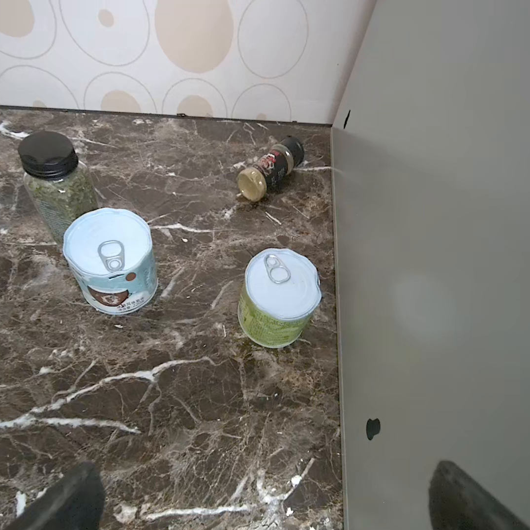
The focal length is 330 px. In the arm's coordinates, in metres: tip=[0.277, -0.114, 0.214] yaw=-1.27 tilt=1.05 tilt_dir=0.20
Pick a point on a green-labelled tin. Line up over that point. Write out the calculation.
Green-labelled tin: at (279, 301)
Going straight down, the gripper lands at: (215, 513)
Error right in the picture ≈ 0.043 m
Error up in the picture ≈ 0.152 m
Picture right, in the arm's axes = (cos(yaw), sin(yaw)) = (cos(-1.27), sin(-1.27)) = (0.296, -0.955)
Picture up, in the arm's axes = (-sin(yaw), cos(yaw)) = (0.955, 0.296)
Move = error right · picture right + error up · picture up = 0.043 · (0.296, -0.955) + 0.152 · (0.955, 0.296) = (0.158, 0.004) m
Target = tip + move = (0.277, -0.114) + (0.158, 0.004) = (0.435, -0.110) m
Distance to move = √(0.158² + 0.004²) = 0.158 m
Lined up before moving (within 0.02 m)? 0.158 ≥ 0.02, so no
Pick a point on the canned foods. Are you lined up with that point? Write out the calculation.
Canned foods: at (110, 285)
Going straight down, the gripper lands at: (215, 513)
Error right in the picture ≈ -0.106 m
Error up in the picture ≈ 0.160 m
Picture right, in the arm's axes = (cos(yaw), sin(yaw)) = (cos(-1.27), sin(-1.27)) = (0.296, -0.955)
Picture up, in the arm's axes = (-sin(yaw), cos(yaw)) = (0.955, 0.296)
Move = error right · picture right + error up · picture up = -0.106 · (0.296, -0.955) + 0.160 · (0.955, 0.296) = (0.121, 0.149) m
Target = tip + move = (0.277, -0.114) + (0.121, 0.149) = (0.398, 0.035) m
Distance to move = √(0.121² + 0.149²) = 0.192 m
Lined up (within 0.02 m)? 0.192 ≥ 0.02, so no
